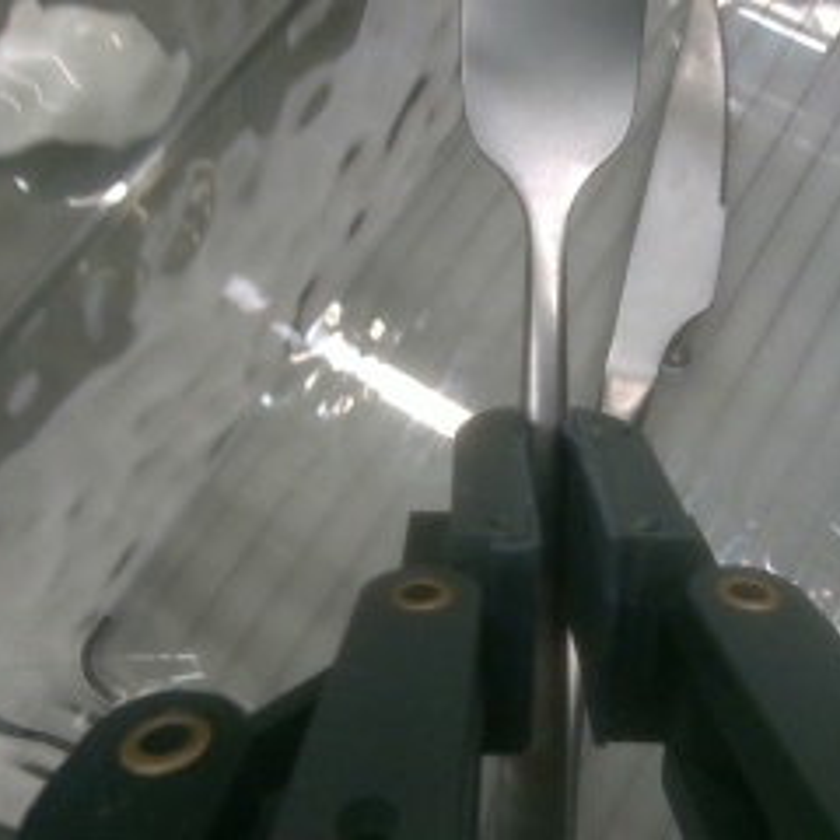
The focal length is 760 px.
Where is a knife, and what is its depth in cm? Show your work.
Location: (684, 208)
Edge pixels: (645, 205), (723, 224)
Apparent size = √((723 − 645)² + (224 − 205)²) = 80 px
True size ≈ 1.9 cm
Distance from the camera = focal length × true size ÷ apparent size = 760 × 1.9 ÷ 80 = 18.1 cm
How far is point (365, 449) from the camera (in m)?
0.171
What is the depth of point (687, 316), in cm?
17.6
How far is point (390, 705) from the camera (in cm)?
5.2
